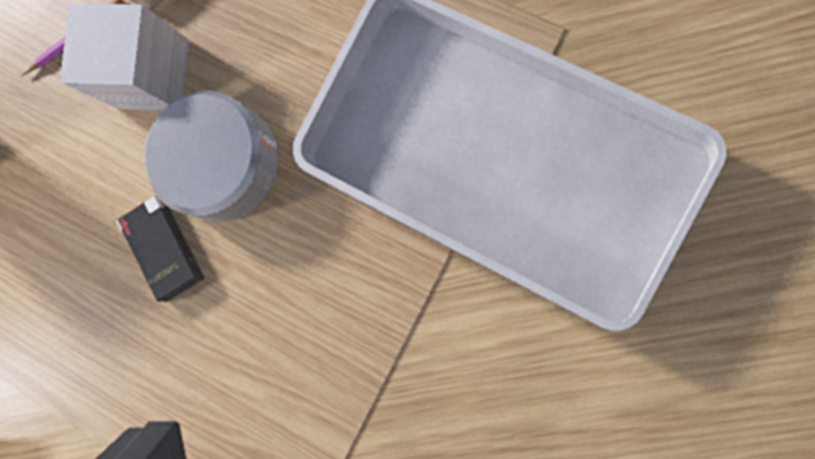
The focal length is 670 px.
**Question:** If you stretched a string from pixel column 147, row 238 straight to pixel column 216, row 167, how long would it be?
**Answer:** 0.080 meters

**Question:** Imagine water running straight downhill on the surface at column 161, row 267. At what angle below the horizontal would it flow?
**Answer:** 0 deg

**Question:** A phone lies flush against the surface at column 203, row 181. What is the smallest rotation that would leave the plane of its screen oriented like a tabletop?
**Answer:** 0 deg

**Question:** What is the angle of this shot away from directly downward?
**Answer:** 18 deg

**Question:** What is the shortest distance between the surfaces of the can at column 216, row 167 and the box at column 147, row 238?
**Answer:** 0.010 meters

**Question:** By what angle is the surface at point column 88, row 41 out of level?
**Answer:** 0 deg

